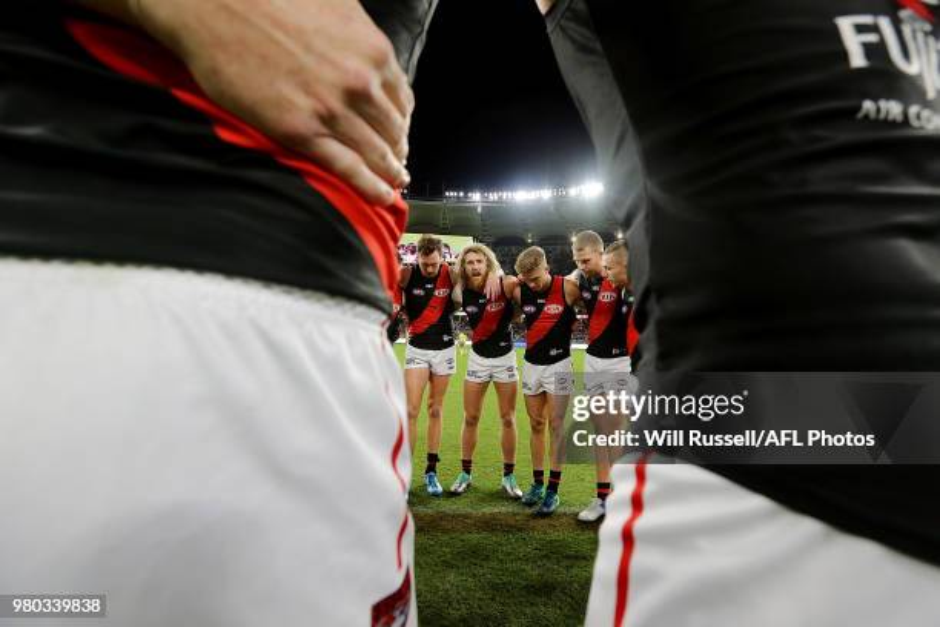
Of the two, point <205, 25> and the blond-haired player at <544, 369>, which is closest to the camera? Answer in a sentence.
Pretty sure it's point <205, 25>.

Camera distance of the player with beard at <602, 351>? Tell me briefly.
Around 4543 mm.

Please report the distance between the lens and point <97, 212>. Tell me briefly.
Approximately 1065 mm.

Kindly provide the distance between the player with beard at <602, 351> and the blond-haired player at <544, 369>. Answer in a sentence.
The distance is about 428 mm.

